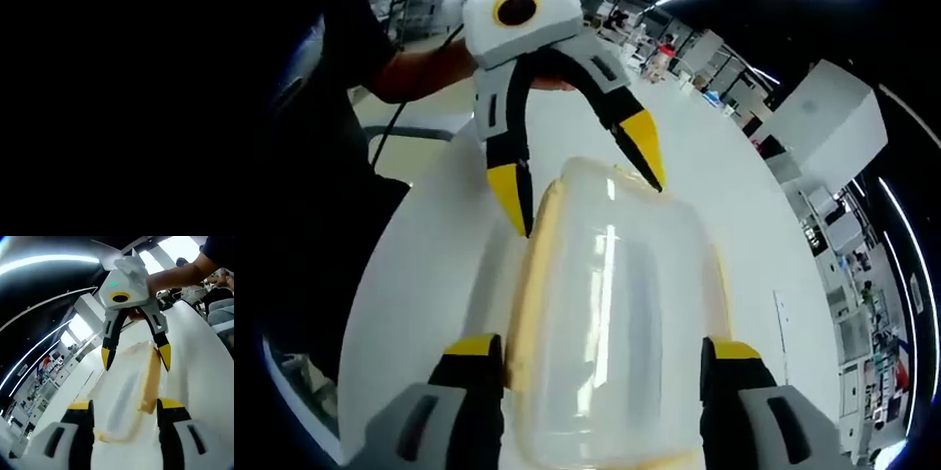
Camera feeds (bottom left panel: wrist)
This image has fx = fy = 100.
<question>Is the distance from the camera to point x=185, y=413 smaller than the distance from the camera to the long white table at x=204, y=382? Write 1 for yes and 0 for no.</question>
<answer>1</answer>
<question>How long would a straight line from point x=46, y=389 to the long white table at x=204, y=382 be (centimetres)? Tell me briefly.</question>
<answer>The 3D distance between point x=46, y=389 and the long white table at x=204, y=382 comes to 237.1 centimetres.</answer>
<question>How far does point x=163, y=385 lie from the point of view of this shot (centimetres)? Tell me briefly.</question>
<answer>The distance from the camera to point x=163, y=385 is 19.1 centimetres.</answer>
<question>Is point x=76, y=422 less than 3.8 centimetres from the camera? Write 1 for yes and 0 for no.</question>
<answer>0</answer>
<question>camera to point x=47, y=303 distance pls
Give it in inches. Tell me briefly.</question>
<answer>From the lens, point x=47, y=303 is about 100.8 inches away.</answer>
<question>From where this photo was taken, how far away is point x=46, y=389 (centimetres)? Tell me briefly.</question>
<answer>Point x=46, y=389 has a depth from the camera of 168.6 centimetres.</answer>
